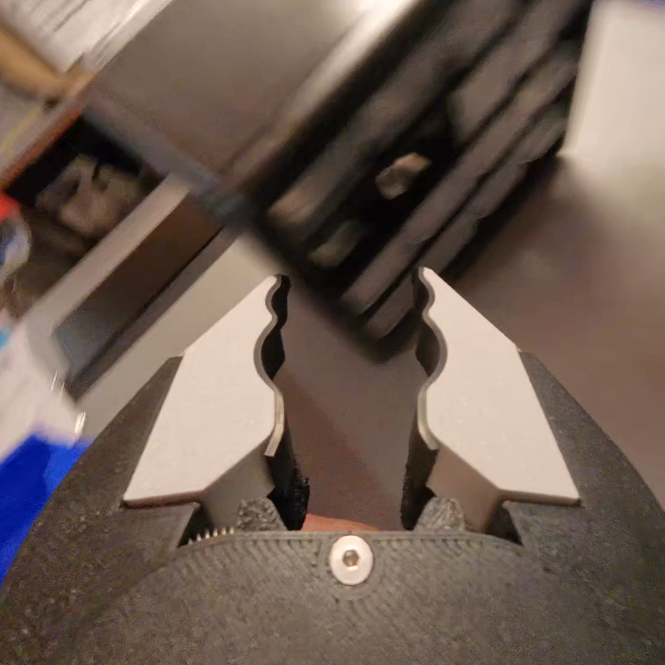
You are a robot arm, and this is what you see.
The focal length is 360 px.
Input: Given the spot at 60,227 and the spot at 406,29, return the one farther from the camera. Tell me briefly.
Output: Farther: the spot at 60,227
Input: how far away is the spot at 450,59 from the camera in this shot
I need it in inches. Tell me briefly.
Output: It's roughly 6.1 in from the lens.
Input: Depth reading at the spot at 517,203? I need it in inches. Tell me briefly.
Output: It's 11.9 in away.
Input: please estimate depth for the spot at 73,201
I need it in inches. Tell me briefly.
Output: About 92.6 in.
